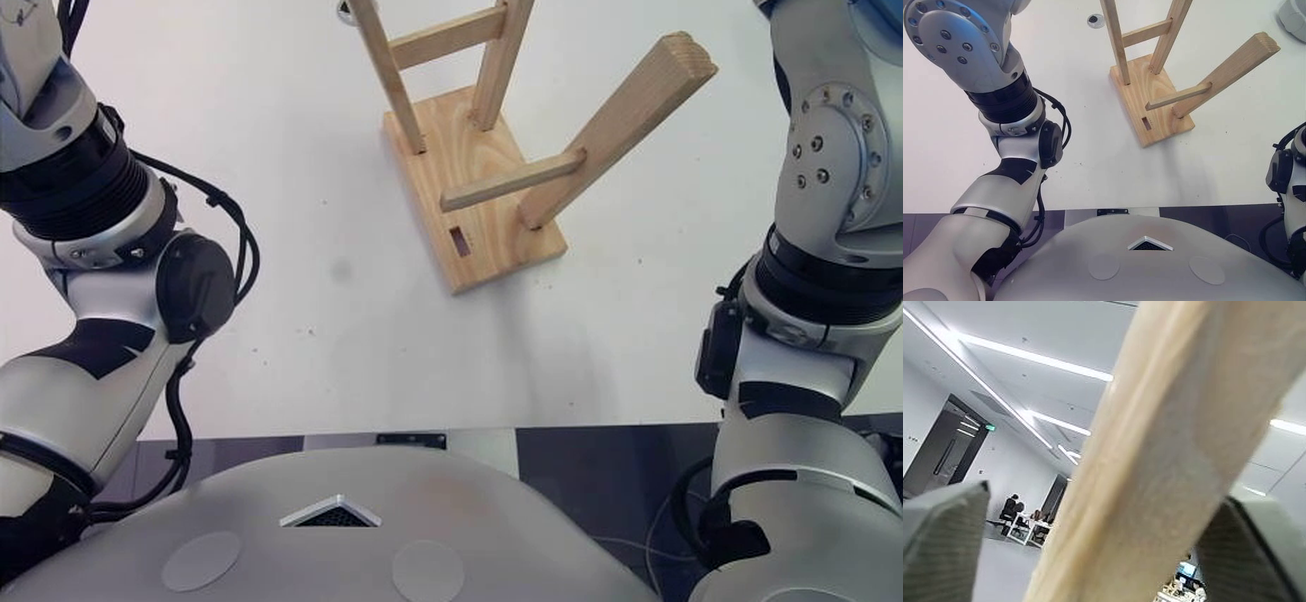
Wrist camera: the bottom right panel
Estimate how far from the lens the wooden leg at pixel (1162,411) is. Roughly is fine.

approx. 3 inches

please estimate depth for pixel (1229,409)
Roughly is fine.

approx. 3 inches

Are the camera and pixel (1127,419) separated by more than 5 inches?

no

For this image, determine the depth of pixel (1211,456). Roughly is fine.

approx. 3 inches

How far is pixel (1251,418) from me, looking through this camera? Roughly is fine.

approx. 3 inches

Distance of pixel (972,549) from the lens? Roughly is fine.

approx. 3 inches

